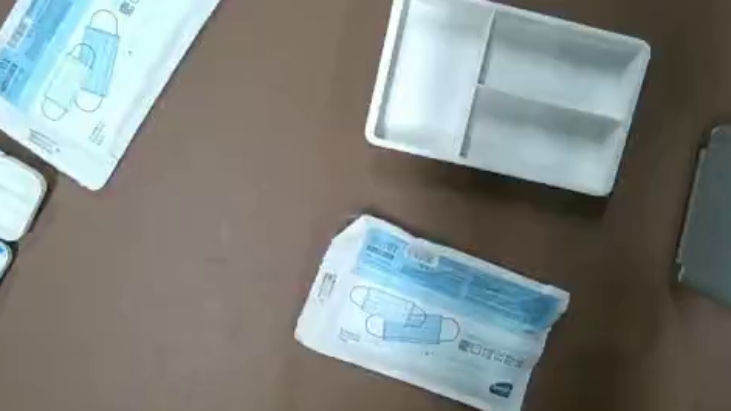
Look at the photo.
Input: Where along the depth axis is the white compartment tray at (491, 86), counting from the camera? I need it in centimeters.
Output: 56.5 centimeters
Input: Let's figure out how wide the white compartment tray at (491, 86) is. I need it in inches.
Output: 5.7 inches
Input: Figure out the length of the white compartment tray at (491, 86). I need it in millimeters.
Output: 235 millimeters
